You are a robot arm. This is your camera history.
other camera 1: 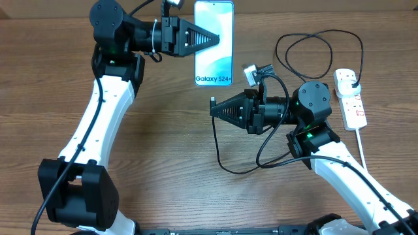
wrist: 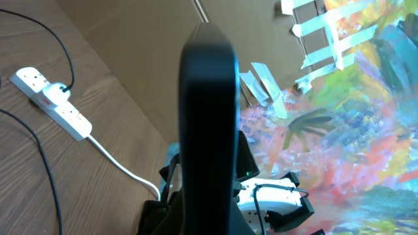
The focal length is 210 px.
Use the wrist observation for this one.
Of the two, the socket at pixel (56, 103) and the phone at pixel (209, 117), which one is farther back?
the socket
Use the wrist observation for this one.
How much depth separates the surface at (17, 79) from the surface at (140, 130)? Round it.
approx. 16 in
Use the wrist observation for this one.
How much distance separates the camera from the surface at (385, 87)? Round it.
approx. 40 in
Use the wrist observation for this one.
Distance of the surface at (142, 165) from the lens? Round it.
approx. 31 in
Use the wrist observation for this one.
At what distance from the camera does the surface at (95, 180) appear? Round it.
approx. 22 in
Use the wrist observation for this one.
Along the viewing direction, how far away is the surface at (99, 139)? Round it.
approx. 25 in
